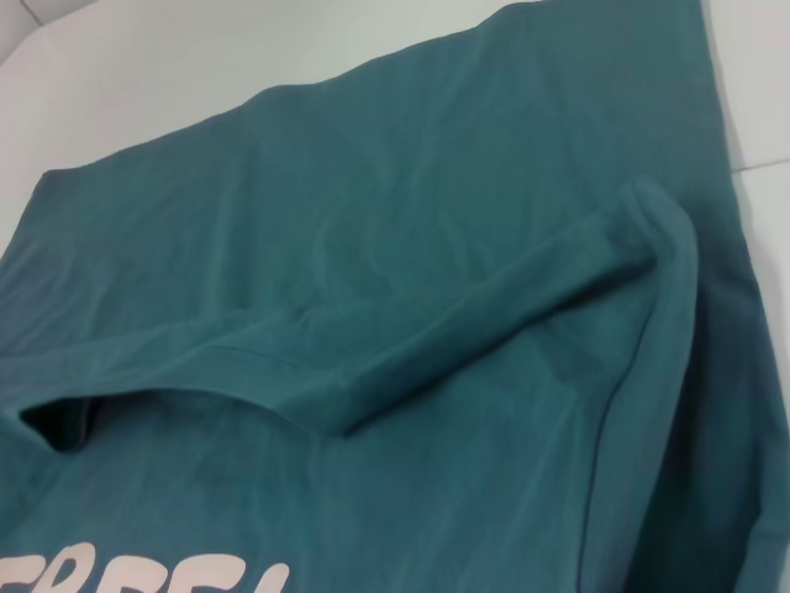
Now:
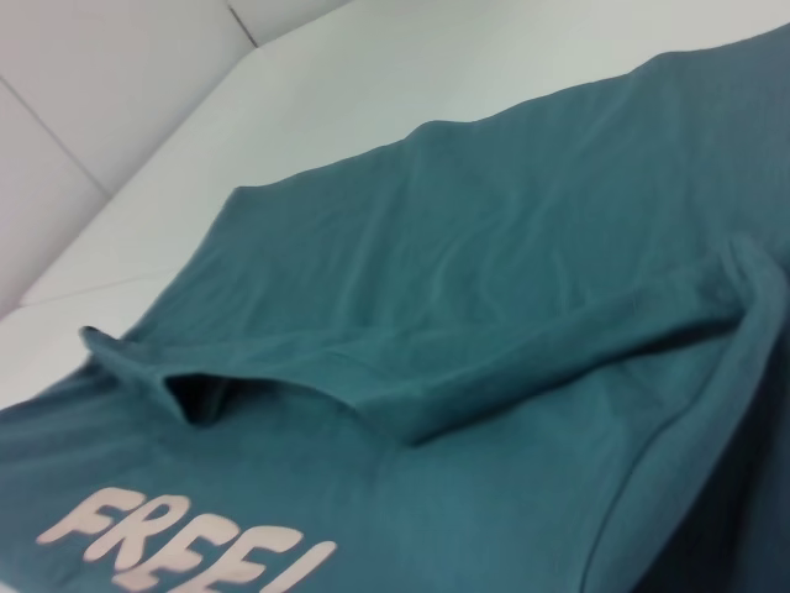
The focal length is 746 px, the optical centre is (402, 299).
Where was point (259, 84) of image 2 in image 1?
[41, 76]
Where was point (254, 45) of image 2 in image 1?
[39, 23]
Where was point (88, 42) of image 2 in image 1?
out of view
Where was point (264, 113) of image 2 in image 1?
[48, 117]
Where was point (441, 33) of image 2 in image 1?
[255, 31]
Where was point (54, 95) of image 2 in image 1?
out of view
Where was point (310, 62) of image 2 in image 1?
[101, 51]
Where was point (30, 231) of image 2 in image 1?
out of view
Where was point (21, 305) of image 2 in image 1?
out of view
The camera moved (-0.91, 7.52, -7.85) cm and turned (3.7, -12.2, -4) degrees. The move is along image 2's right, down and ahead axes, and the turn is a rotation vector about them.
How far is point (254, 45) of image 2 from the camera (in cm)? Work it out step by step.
Same point in image 1: (39, 23)
Lens distortion: small
Corrected for the turn = (39, 23) rotated by (-3.7, 12.2, 4) degrees = (241, 77)
Parallax in y = 77 − 45 = 32 px
Pixels from centre = 77 − 299 = -222 px
Depth = (focal length × move down − pixels from centre × move ahead) / parallax = (746 × 7.52 − (-222) × (-7.85)) / 32 = (5609.92 − 1742.7) / 32 = 3867.22 / 32 = 120.9 cm
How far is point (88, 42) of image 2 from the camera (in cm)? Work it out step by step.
Same point in image 1: out of view, so can't triangulate
Estimated depth ≈ 102.6 cm
